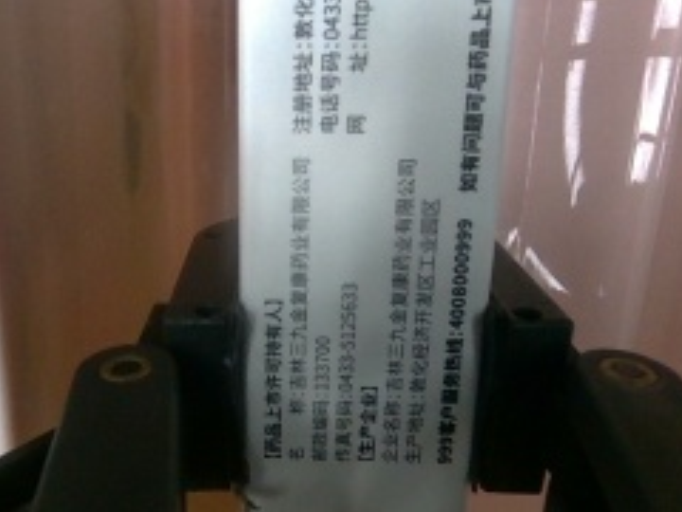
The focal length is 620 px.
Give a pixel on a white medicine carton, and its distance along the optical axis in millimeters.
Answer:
(365, 246), 64 millimeters

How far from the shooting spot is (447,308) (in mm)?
67

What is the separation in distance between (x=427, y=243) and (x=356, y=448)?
2.5 centimetres

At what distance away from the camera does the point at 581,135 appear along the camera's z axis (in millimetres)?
185

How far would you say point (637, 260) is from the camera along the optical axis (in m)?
0.20

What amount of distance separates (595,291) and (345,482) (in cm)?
15.2

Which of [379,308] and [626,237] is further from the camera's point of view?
[626,237]

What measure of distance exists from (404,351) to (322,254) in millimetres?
14

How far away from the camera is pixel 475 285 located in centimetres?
6.7

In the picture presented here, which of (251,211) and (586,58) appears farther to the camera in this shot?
(586,58)

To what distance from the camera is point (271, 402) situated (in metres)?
0.07

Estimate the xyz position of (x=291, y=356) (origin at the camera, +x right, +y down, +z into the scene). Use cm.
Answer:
(-0.6, 1.1, 6.7)

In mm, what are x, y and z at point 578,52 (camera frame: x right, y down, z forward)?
(66, -57, 178)

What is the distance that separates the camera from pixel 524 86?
18.0 cm

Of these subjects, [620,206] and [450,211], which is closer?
[450,211]

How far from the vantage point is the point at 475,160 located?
63 mm

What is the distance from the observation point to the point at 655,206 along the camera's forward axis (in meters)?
0.19
